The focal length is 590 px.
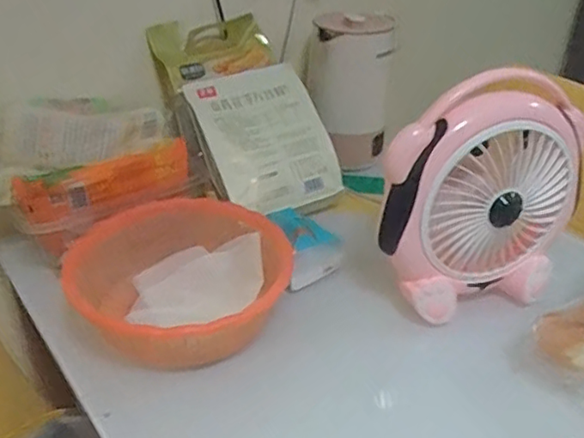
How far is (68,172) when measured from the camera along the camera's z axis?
71.9cm

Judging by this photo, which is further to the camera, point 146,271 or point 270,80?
point 270,80

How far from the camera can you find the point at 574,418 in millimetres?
597

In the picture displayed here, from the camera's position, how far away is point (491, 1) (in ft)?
4.116

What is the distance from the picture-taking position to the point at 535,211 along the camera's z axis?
686 millimetres

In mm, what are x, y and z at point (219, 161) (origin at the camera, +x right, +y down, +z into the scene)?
(-102, -82, 828)

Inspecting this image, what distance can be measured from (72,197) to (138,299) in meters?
0.151

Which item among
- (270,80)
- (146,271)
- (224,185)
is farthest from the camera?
(270,80)

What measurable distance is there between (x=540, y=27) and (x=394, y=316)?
1.012 metres

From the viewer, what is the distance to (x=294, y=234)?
0.756 m

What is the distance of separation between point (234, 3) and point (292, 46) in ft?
0.458

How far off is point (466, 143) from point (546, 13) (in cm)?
102.8

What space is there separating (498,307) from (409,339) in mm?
121

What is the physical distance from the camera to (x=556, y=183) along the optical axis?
672mm

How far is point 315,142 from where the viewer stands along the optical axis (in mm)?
881

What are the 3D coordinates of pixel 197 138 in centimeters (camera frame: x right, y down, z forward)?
(-13.2, -11.2, 81.9)

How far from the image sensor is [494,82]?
0.625 meters

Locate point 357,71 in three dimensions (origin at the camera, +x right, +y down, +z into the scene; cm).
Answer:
(11.6, -26.0, 104.0)

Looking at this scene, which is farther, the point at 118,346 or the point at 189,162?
the point at 189,162

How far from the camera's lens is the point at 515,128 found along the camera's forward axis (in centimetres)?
62.0

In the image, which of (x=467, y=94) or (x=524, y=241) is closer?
(x=467, y=94)

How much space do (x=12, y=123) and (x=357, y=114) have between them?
0.631 metres

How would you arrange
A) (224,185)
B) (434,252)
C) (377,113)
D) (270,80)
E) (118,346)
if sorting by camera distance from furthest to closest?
(377,113) > (270,80) > (224,185) > (434,252) > (118,346)
